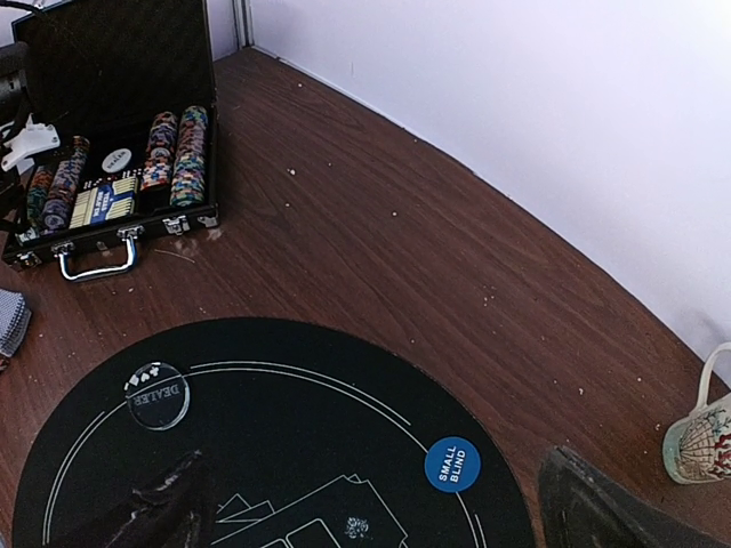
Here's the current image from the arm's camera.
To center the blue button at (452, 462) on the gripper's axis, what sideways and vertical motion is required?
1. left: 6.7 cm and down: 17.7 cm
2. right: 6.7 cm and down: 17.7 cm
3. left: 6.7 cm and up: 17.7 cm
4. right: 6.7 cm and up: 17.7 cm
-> 2
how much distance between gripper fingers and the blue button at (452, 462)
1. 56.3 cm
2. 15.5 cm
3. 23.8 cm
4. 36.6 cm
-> 3
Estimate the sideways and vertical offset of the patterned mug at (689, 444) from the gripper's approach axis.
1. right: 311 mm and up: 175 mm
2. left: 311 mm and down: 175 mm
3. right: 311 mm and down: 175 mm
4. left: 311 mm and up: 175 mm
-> 3
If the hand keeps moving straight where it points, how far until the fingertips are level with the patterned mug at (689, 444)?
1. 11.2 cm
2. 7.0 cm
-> 1
